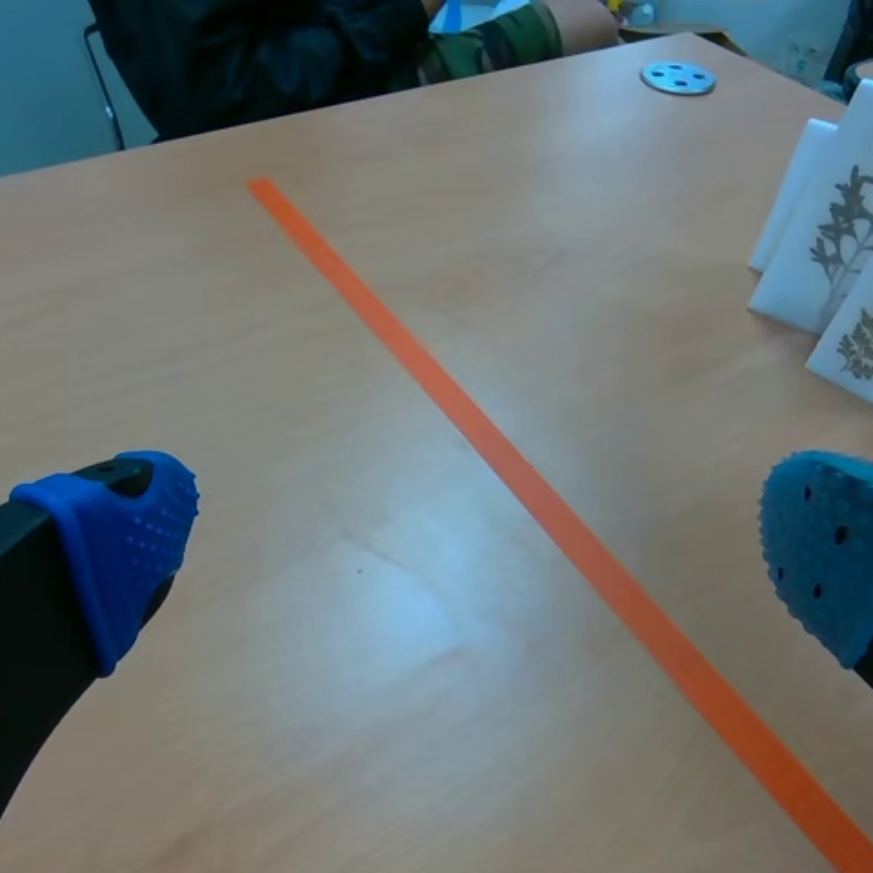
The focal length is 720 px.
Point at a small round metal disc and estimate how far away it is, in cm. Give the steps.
Pixel: (673, 77)
Opposite edges: (643, 72), (713, 83)
Apparent size = sqrt((713 - 643)^2 + (83 - 72)^2) = 71 px
Real size ≈ 6.6 cm
Distance = focal length * real size / apparent size = 720 * 6.6 / 71 = 66.9 cm
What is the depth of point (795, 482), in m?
0.096
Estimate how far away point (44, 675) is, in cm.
8.2
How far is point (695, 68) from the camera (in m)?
0.696
